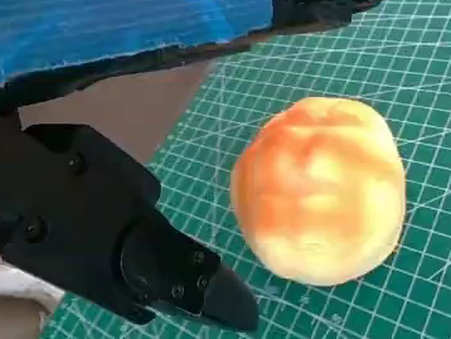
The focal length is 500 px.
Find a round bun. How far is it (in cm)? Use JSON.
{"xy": [318, 190], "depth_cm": 18.0}
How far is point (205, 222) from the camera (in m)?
0.250
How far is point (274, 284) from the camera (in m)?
0.216
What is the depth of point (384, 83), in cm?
25.3
